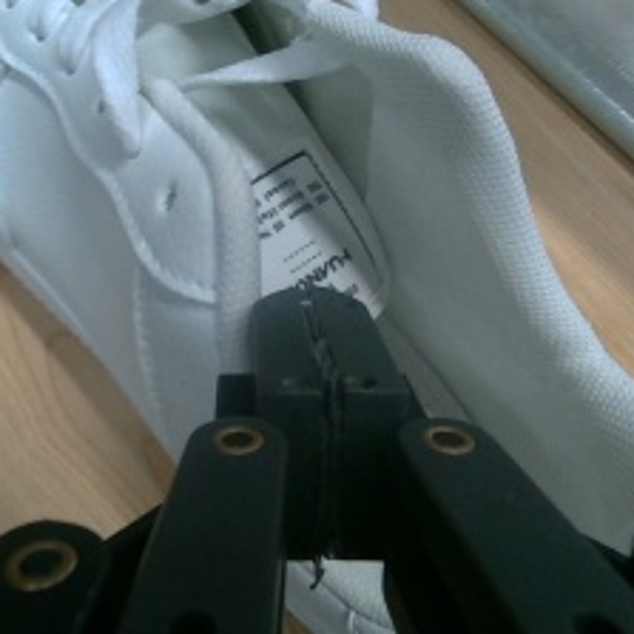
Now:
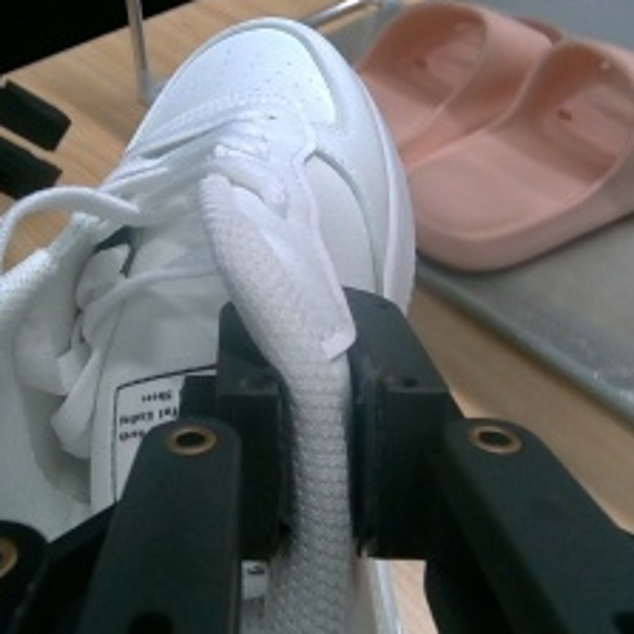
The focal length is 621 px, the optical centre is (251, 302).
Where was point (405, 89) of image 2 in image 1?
out of view
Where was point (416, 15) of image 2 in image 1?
out of view
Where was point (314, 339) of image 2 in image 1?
moved
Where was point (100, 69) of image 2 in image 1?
out of view
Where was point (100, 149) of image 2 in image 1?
out of view
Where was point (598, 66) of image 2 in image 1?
out of view
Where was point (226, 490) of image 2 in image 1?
on the gripper
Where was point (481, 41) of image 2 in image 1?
out of view
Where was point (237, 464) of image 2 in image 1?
on the gripper
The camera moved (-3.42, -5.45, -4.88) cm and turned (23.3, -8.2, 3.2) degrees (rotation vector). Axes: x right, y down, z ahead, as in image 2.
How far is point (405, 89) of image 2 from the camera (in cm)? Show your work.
Same point in image 1: out of view, so can't triangulate
Depth ≈ 42.3 cm
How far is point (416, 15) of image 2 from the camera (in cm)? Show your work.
Same point in image 1: out of view, so can't triangulate
Depth ≈ 41.7 cm
